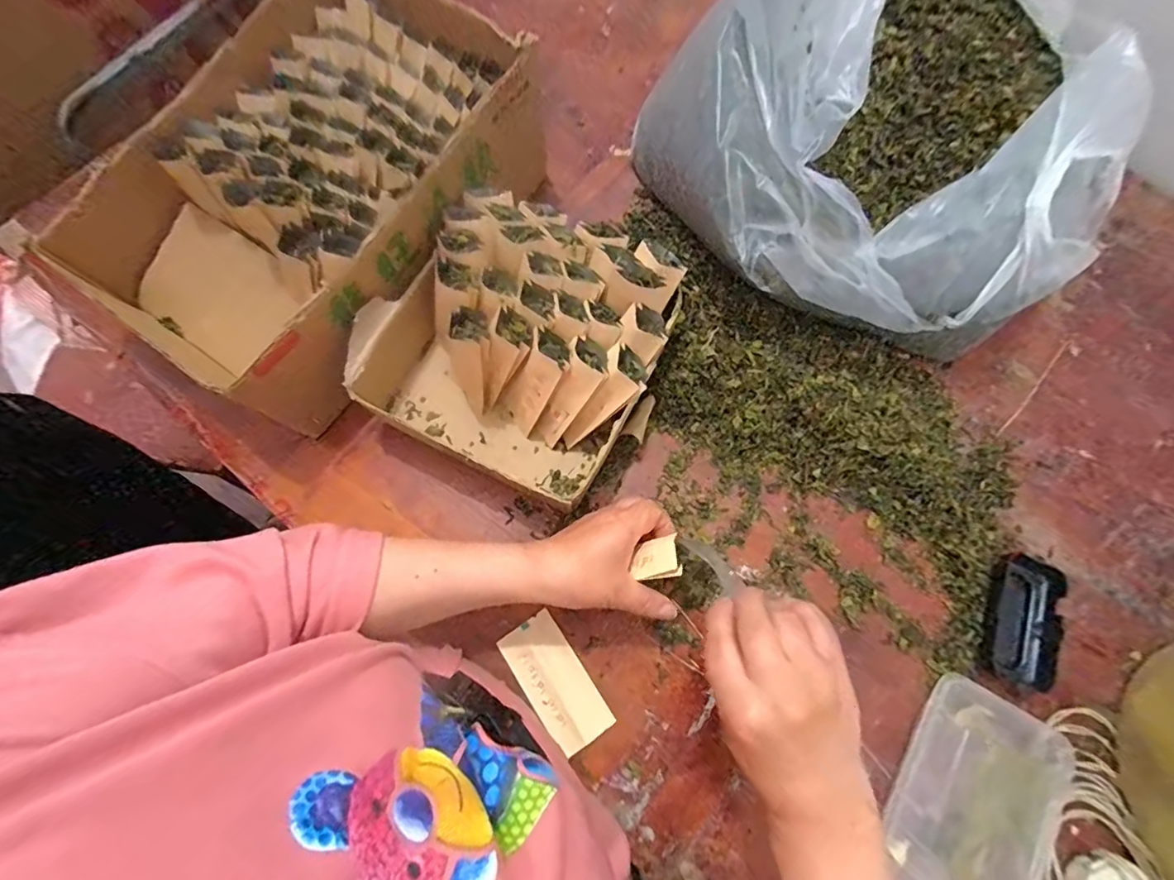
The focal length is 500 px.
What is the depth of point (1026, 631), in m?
0.433
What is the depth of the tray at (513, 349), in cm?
46.1
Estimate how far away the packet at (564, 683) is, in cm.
43.5
